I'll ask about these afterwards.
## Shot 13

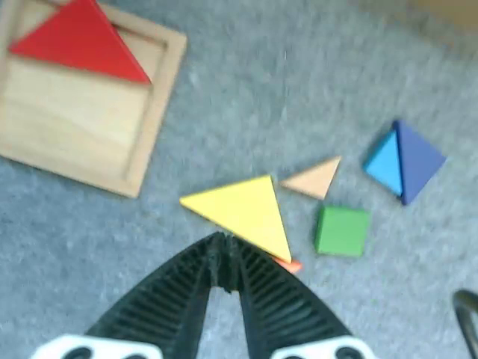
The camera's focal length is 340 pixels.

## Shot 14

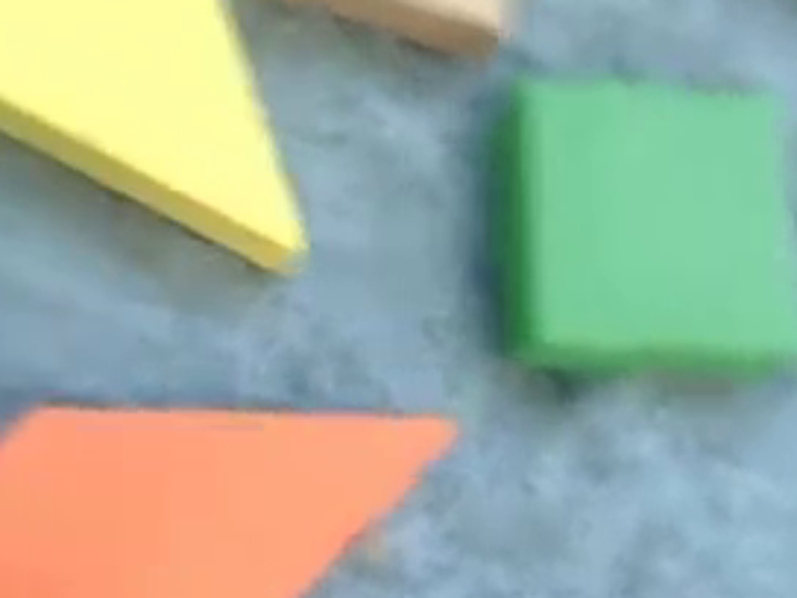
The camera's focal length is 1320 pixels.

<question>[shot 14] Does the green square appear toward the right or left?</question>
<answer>right</answer>
